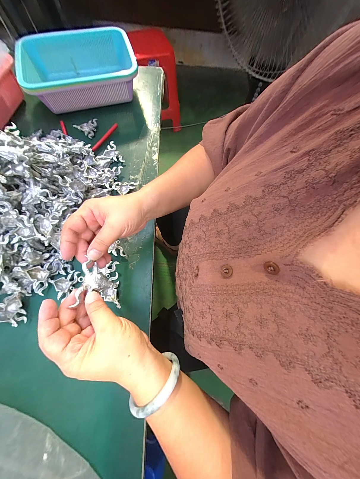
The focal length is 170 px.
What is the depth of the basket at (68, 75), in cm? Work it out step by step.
Opposite edges: (15, 68), (138, 68)
Real size ≈ 32.0 cm
Size in the image = 138 - 15 = 123 px
Distance from the camera = focal length · real size / size in the image = 170 · 32.0 / 123 = 44.2 cm
